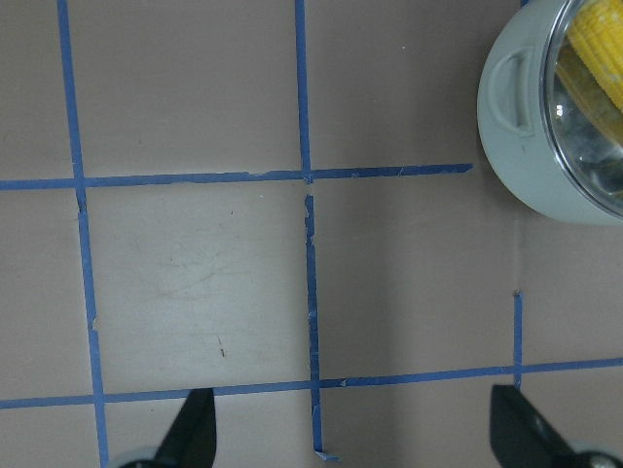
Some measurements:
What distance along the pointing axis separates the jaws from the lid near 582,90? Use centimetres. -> approximately 32.2 centimeters
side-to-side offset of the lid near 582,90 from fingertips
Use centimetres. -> right by 25.9 centimeters
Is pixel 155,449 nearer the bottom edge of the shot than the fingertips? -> yes
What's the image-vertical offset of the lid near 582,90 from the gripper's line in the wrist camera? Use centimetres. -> up by 17.1 centimeters
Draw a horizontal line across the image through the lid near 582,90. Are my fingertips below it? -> yes
